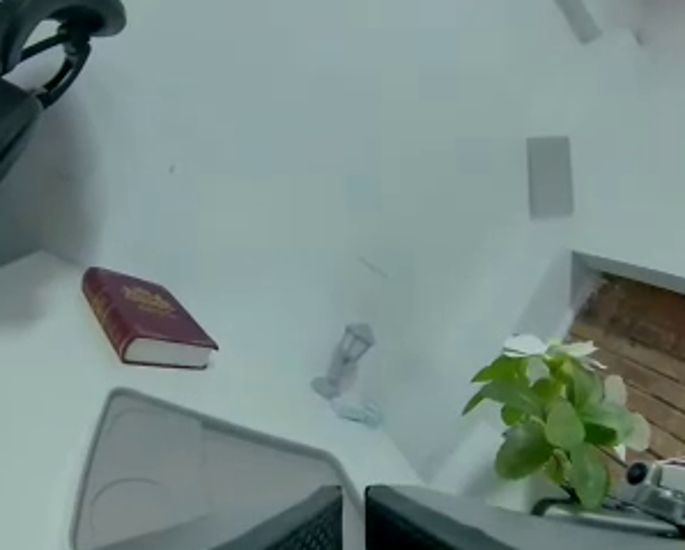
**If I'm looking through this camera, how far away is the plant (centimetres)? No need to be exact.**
14

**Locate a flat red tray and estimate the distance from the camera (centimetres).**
No flat red tray visible

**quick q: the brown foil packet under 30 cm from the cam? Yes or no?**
Brown foil packet not found

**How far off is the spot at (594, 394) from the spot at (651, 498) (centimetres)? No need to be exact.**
11

